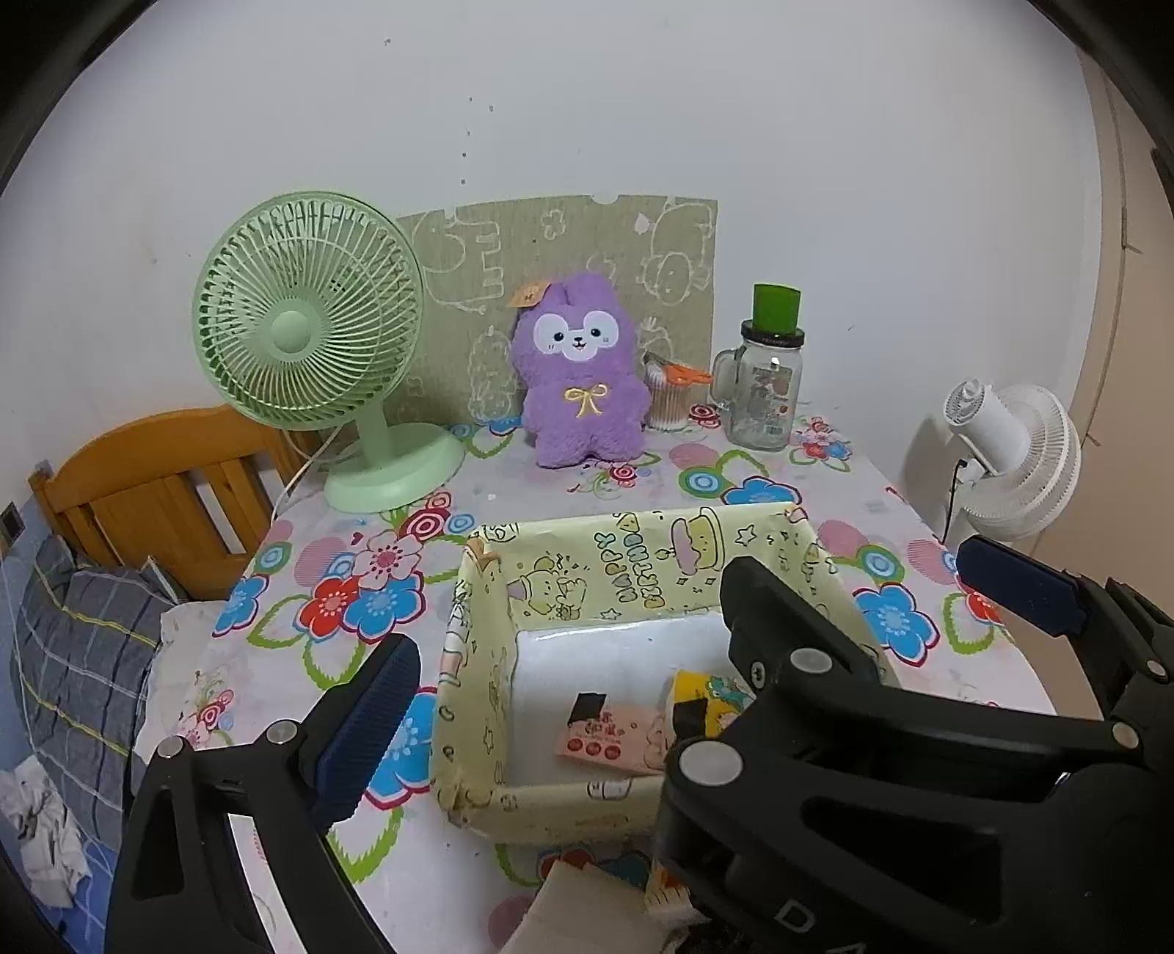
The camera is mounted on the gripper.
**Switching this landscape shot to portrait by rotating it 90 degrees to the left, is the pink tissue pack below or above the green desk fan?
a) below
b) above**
b

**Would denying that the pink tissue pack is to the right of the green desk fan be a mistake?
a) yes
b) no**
a

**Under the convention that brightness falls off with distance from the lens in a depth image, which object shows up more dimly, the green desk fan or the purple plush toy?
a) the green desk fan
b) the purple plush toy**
b

